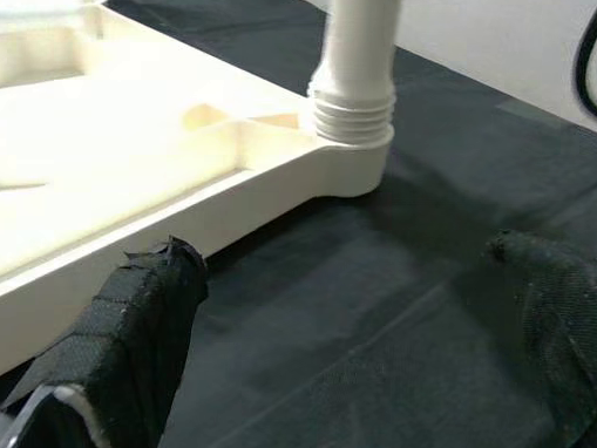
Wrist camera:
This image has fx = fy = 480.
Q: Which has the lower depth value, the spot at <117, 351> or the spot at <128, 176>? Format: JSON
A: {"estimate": "spot at <117, 351>"}
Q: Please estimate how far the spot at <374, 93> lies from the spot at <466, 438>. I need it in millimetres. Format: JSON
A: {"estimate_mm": 180}
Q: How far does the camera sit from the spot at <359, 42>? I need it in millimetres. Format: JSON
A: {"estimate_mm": 253}
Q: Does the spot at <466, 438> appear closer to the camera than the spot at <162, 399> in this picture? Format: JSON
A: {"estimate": false}
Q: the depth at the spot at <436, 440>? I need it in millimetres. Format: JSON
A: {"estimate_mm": 175}
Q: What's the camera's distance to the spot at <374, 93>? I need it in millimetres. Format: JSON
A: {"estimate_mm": 267}
